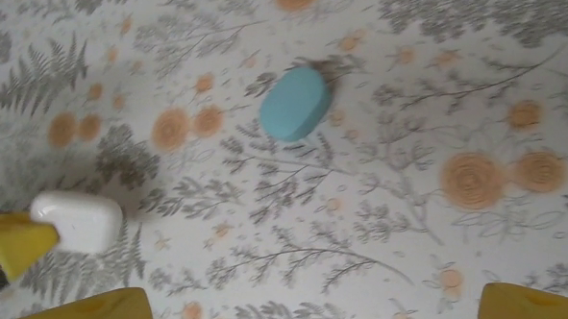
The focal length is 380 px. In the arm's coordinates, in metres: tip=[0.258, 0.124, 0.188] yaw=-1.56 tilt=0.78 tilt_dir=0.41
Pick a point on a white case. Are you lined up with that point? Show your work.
White case: pixel (77, 221)
Where the gripper would land, going straight down: (405, 276)
Gap right in the image: about -0.225 m
Gap up in the image: about 0.040 m
Image right, in the arm's axes = (cos(yaw), sin(yaw)) = (cos(-1.56), sin(-1.56)) = (0.011, -1.000)
Image up, in the arm's axes = (-sin(yaw), cos(yaw)) = (1.000, 0.011)
Move = gap right * image right + gap up * image up = -0.225 * (0.011, -1.000) + 0.040 * (1.000, 0.011) = (0.038, 0.225) m
Goal = tip + move = (0.258, 0.124) + (0.038, 0.225) = (0.296, 0.349) m
Distance to move = sqrt(0.038^2 + 0.225^2) = 0.228 m
Lined up (within 0.02 m)? 0.228 >= 0.02, so no
